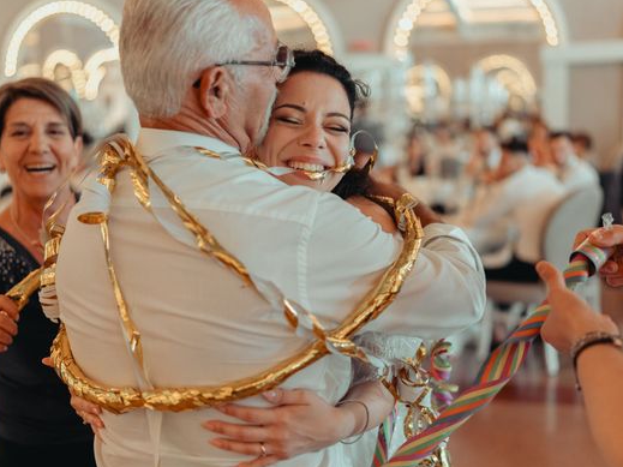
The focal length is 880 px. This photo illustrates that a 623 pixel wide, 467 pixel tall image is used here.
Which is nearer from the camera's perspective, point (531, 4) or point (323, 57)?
point (323, 57)

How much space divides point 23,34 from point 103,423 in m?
10.8

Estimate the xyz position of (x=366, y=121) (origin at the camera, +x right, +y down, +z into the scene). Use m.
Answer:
(0.51, -1.04, 8.25)

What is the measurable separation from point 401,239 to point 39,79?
116 cm

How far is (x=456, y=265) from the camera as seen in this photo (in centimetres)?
111

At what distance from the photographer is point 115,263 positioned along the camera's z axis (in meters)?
1.11

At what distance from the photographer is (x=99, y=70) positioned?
11.0 meters

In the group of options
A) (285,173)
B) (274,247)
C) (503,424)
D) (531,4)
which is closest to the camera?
(274,247)

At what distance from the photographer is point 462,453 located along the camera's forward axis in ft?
12.0

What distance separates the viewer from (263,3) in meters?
1.16

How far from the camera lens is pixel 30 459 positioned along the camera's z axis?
1.81m

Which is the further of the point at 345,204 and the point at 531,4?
the point at 531,4

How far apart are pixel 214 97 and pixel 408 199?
338mm

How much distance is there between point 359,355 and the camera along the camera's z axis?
3.60 ft

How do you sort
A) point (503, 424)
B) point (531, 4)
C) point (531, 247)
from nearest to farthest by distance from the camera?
point (503, 424) → point (531, 247) → point (531, 4)

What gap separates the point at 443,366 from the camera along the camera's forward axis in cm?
153

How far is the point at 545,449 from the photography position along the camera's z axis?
3.64m

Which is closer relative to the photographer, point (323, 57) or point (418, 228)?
point (418, 228)

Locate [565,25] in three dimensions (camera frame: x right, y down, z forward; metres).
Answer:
(2.63, -2.15, 9.21)

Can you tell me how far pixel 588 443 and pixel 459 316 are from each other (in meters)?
2.87

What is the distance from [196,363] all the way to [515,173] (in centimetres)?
452

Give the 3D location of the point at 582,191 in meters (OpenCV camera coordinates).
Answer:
(1.46, -0.23, 4.79)

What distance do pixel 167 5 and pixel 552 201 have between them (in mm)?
4283
